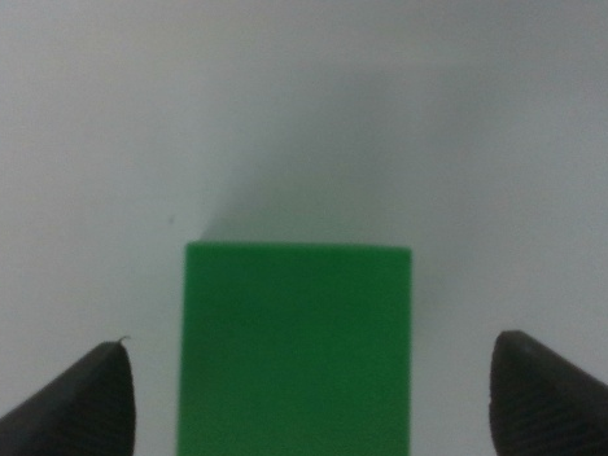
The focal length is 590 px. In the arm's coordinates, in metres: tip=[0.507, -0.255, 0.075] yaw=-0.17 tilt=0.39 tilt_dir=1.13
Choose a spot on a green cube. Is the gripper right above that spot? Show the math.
Green cube: at (297, 347)
Spot straight below the gripper: (309, 361)
Error right in the image ~ -0.002 m
Error up in the image ~ 0.003 m
Image right, in the arm's axes = (cos(yaw), sin(yaw)) = (cos(-0.17), sin(-0.17)) = (0.986, -0.169)
Image up, in the arm's axes = (-sin(yaw), cos(yaw)) = (0.169, 0.986)
Move = error right * image right + error up * image up = -0.002 * (0.986, -0.169) + 0.003 * (0.169, 0.986) = (-0.001, 0.003) m
Goal = tip + move = (0.507, -0.255) + (-0.001, 0.003) = (0.506, -0.252) m
Length of the move = sqrt((-0.001)**2 + 0.003**2) = 0.003 m
Lined up (within 0.02 m)? 0.003 < 0.02, so yes
